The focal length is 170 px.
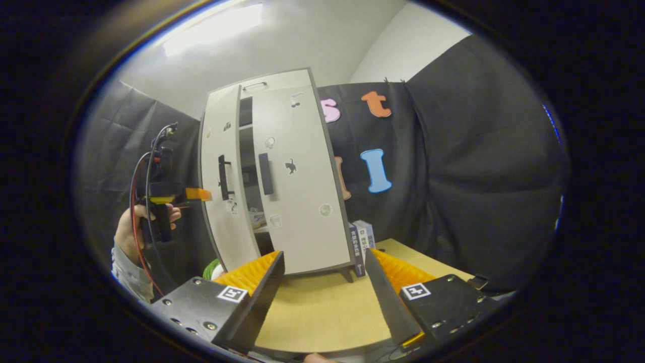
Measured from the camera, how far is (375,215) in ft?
3.412

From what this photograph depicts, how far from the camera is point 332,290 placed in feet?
1.755

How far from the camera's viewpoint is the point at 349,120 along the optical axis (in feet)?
3.541

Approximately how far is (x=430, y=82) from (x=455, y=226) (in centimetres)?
119.2

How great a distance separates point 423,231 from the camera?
1057 mm

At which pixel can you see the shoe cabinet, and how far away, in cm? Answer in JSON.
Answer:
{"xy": [282, 171], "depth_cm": 53.0}

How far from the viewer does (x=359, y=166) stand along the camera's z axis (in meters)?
1.052

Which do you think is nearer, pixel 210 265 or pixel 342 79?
pixel 210 265

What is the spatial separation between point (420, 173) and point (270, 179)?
1038mm

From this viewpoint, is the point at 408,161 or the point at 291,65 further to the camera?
the point at 291,65

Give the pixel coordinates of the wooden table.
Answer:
[322, 313]

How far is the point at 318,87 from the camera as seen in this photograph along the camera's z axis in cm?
112.9

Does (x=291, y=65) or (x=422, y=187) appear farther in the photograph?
(x=291, y=65)

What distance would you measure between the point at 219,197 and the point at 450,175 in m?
1.251

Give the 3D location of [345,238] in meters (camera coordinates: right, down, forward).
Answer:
(0.079, 0.211, 0.535)

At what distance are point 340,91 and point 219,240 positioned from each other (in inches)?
54.49

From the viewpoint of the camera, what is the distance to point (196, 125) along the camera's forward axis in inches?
38.10

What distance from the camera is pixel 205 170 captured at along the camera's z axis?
49.8cm

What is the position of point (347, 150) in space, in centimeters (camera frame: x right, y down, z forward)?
(16.8, -26.6, 106.6)
